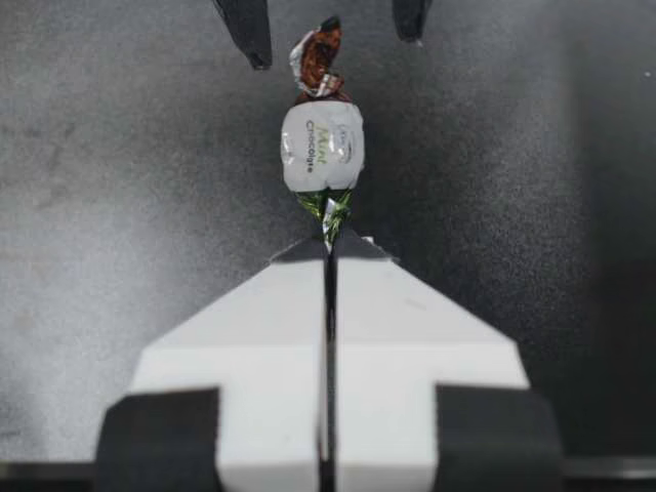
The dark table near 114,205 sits 40.1cm from the camera.
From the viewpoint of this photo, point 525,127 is 39.4cm away.
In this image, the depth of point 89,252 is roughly 39.4cm.
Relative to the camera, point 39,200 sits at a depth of 40.7cm.
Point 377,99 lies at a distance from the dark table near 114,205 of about 17.5cm.
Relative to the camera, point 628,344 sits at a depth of 35.4cm.
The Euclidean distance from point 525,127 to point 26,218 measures 31.1cm.
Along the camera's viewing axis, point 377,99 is 40.6cm out.
